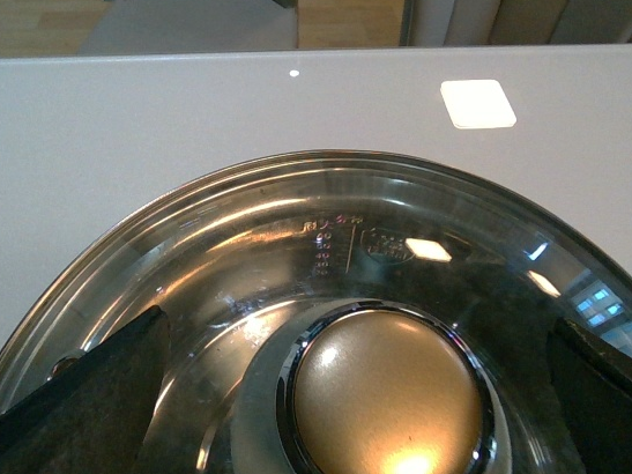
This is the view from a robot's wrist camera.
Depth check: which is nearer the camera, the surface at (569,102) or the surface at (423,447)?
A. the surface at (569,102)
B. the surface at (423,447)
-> B.
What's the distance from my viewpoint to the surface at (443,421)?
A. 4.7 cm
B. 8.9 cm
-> B.
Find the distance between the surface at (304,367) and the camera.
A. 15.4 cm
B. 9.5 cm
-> B.
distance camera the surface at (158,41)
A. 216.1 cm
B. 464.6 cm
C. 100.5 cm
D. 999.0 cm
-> C.
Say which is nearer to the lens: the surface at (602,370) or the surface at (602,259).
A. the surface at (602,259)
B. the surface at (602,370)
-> B.
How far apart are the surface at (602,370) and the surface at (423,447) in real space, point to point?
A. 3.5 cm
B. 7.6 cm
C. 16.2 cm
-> A.
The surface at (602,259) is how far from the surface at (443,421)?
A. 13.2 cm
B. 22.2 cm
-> A.
